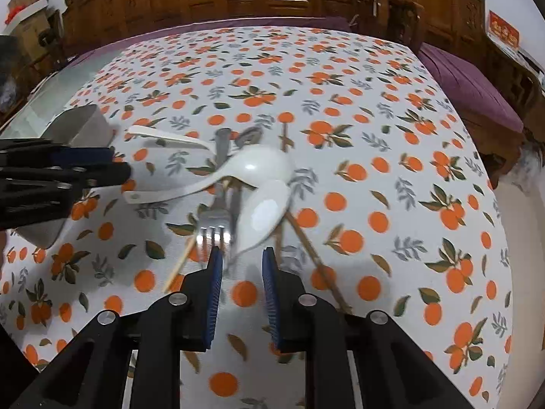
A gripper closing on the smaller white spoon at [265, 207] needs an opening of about 3cm.
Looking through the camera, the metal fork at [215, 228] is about 18cm away.
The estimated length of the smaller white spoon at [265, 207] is 7cm.
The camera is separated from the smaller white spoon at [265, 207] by 19cm.
